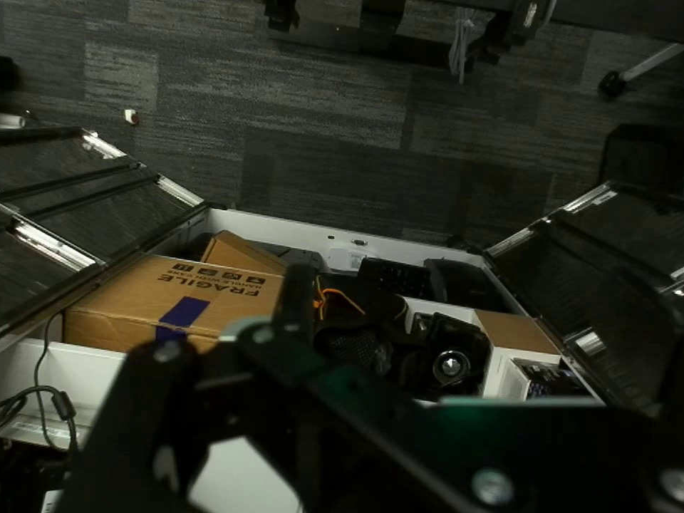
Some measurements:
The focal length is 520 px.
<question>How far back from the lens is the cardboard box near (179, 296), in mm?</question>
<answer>787 mm</answer>
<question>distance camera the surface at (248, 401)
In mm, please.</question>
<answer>115 mm</answer>
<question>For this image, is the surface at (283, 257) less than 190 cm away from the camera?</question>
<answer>yep</answer>
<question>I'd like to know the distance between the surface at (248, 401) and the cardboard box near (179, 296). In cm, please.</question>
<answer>71 cm</answer>
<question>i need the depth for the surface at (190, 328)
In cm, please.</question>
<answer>72 cm</answer>
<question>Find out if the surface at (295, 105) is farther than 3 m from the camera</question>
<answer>nope</answer>
